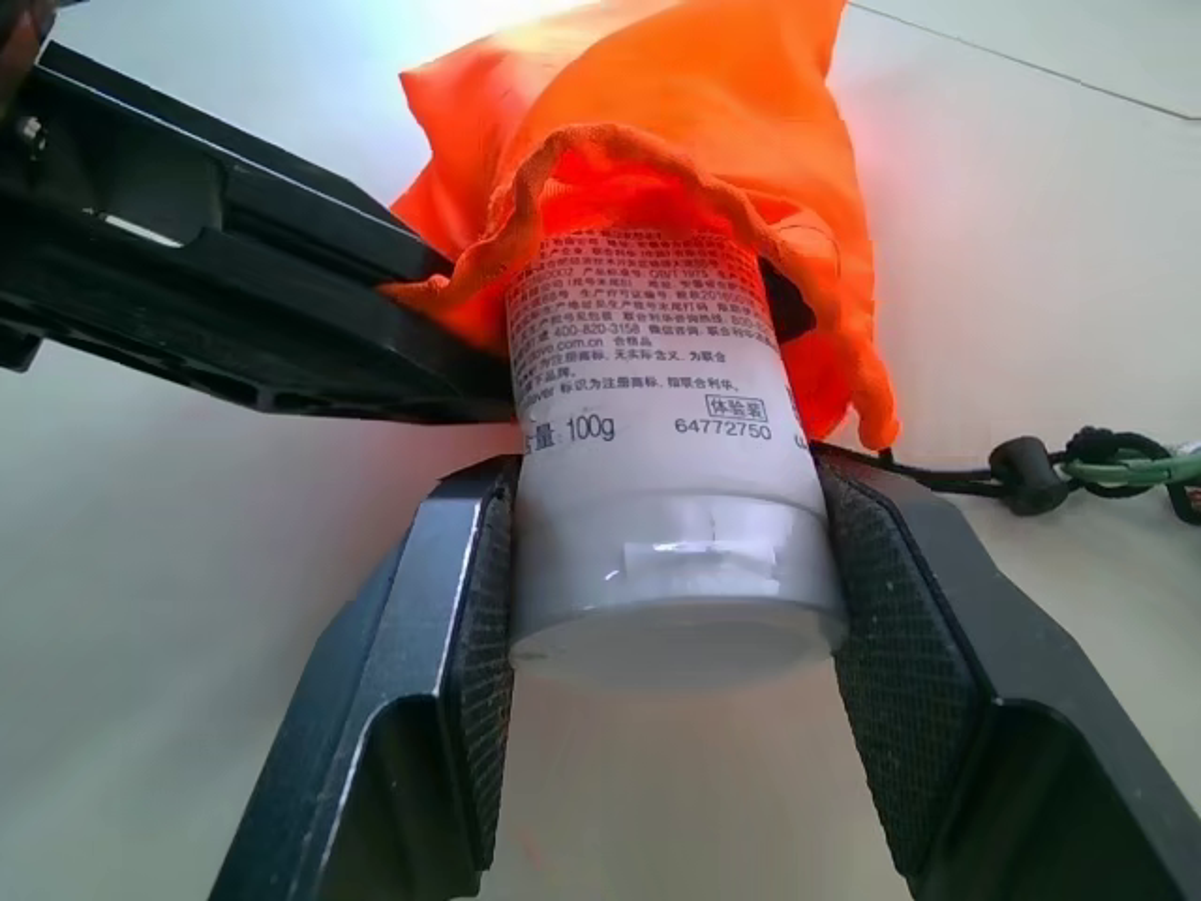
Query: Measure the width of the white tube from the image.
Result: 3.3 centimeters.
Query: How far is the orange pouch from where the picture was taken?
Result: 10.8 centimeters.
Query: What's the physical length of the white tube?
Result: 5.7 centimeters.
Query: Judging from the image, how far is the orange pouch at (665, 113) from the white tube at (678, 564)?
Result: 7.0 centimeters.
Query: distance camera the white tube
Result: 7.2 centimeters.
